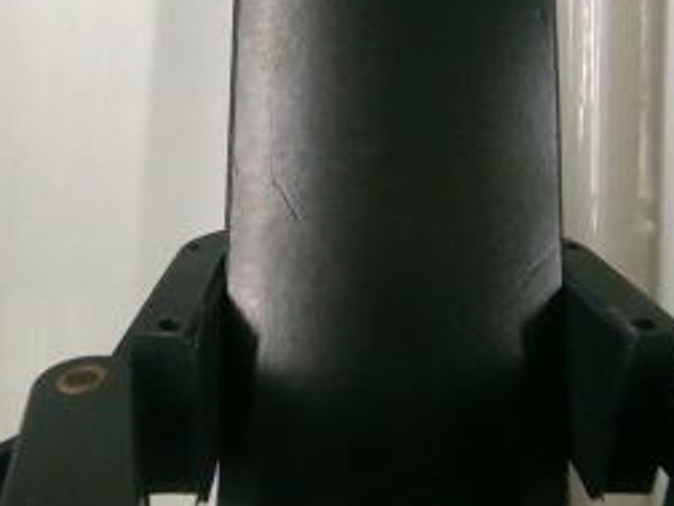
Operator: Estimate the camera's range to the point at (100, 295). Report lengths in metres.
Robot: 0.158 m
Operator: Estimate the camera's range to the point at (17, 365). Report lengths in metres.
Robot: 0.160 m
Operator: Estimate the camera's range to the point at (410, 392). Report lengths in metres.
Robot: 0.084 m
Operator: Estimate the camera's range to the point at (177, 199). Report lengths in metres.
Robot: 0.156 m
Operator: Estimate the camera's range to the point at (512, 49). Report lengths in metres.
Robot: 0.086 m
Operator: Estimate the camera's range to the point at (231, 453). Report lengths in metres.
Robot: 0.085 m
